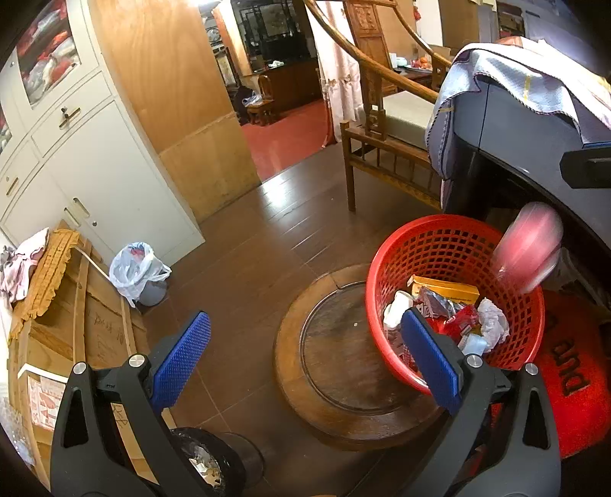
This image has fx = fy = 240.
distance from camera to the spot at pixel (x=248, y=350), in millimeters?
753 mm
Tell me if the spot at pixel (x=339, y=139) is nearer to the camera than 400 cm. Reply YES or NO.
YES
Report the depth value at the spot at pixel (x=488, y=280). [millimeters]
243 mm
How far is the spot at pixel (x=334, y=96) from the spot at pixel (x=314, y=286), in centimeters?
158.8 cm
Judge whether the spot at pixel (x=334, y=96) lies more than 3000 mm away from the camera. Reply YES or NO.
NO
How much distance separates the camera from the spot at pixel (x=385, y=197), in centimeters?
114.7 cm
